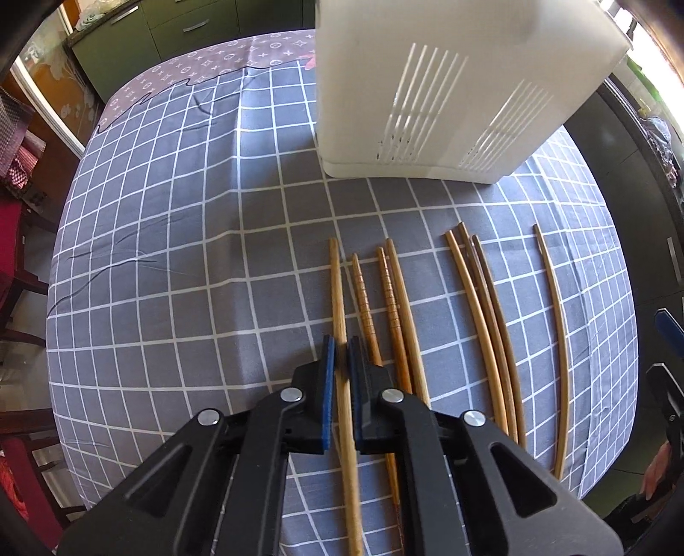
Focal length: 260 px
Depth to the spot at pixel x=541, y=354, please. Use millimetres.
around 134 mm
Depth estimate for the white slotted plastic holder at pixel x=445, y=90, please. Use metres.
around 0.081 m
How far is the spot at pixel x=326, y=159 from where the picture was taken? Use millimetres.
around 133 mm
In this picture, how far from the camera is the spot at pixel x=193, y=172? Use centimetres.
around 14.6 cm
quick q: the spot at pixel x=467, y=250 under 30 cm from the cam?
yes
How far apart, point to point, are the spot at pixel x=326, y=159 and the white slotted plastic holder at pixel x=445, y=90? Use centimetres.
around 7.3 cm
